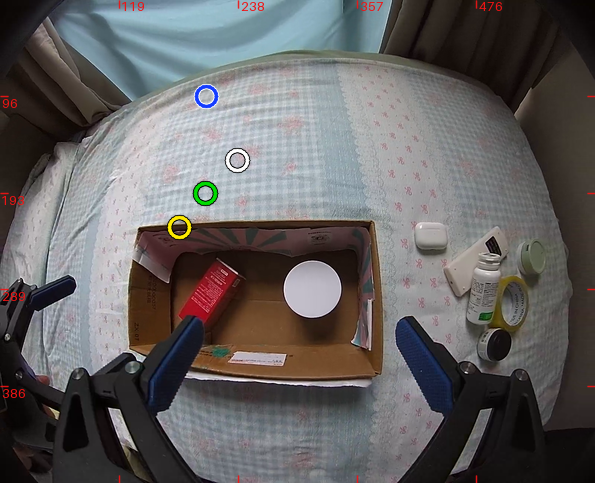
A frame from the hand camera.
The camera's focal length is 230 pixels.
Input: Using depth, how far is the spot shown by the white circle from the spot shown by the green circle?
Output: about 8.4 centimetres
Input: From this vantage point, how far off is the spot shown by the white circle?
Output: about 38.4 centimetres
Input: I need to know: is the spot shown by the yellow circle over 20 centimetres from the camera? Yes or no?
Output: yes
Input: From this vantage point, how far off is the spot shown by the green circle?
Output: about 37.5 centimetres
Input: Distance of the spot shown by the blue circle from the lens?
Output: about 44.4 centimetres
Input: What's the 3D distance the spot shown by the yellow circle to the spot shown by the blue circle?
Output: about 41.6 centimetres
